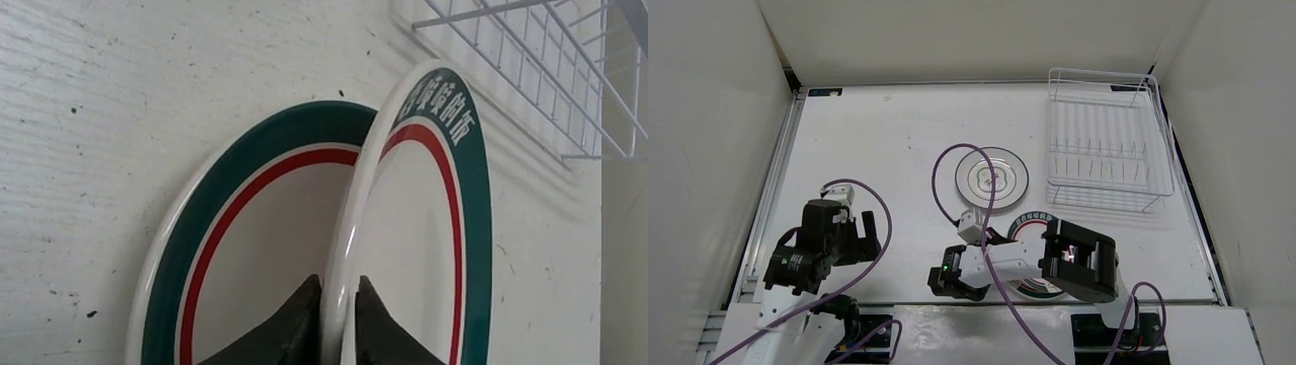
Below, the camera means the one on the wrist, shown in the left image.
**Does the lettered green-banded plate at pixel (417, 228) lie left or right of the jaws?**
Right!

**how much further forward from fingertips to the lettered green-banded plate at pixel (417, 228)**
About 0.062 metres.

